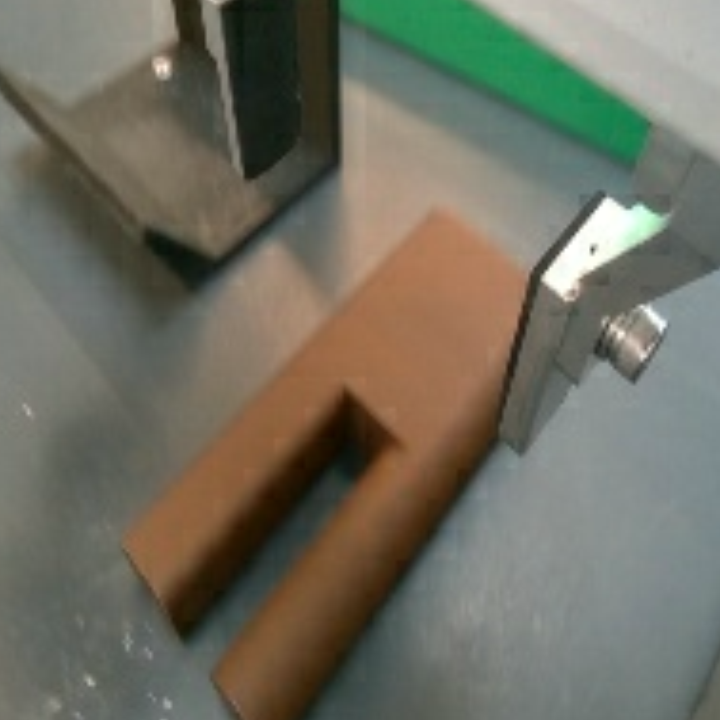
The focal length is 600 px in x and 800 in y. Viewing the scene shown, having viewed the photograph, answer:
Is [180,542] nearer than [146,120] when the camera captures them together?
Yes

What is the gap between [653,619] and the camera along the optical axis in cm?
18.3

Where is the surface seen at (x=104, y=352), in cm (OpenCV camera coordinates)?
(-10.0, -0.2, 23.0)

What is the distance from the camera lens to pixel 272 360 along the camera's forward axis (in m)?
0.230

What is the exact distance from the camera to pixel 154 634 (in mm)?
178

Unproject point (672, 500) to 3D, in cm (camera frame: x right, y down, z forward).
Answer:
(10.7, 3.6, 20.3)

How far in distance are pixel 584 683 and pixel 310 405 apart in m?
0.104

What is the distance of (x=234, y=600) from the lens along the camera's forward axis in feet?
0.604

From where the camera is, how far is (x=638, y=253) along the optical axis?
96 mm

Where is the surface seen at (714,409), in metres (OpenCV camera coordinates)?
(0.133, 0.014, 0.222)

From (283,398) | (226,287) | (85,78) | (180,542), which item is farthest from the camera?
(85,78)

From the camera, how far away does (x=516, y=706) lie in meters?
0.170

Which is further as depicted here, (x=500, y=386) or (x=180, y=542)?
(x=500, y=386)

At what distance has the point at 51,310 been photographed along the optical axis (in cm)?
24.1

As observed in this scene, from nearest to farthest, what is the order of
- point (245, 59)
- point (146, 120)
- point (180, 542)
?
1. point (245, 59)
2. point (180, 542)
3. point (146, 120)

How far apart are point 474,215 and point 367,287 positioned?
0.080 metres

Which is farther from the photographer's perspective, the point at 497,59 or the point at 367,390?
the point at 497,59

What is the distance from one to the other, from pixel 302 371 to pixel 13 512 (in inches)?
4.10

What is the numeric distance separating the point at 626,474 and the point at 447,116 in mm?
167

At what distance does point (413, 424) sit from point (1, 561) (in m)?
0.137

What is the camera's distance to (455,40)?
317 millimetres

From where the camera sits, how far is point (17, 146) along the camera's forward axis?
0.292 meters
